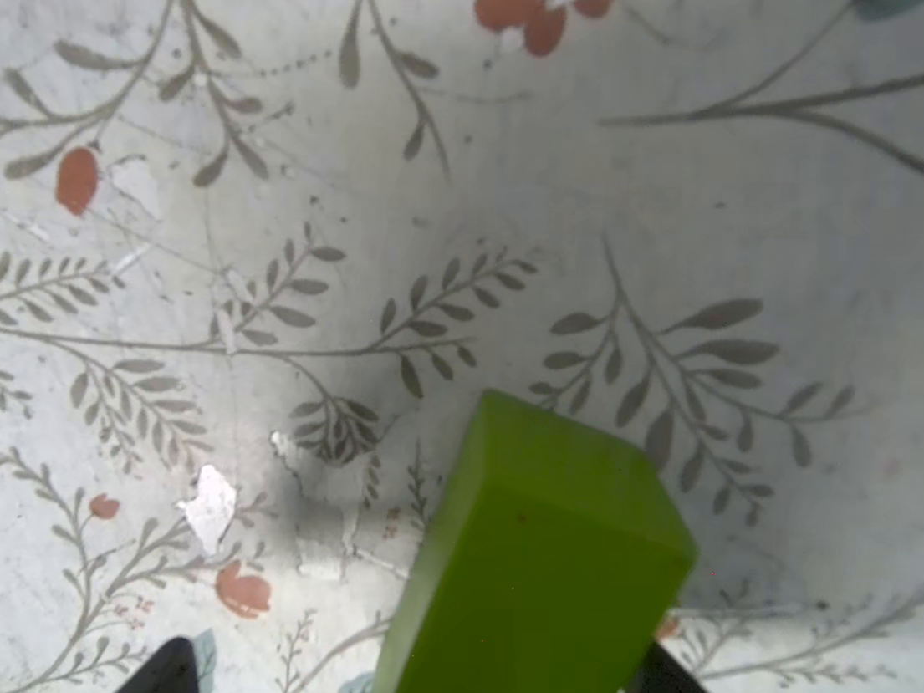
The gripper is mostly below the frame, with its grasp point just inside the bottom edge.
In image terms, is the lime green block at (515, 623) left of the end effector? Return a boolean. False
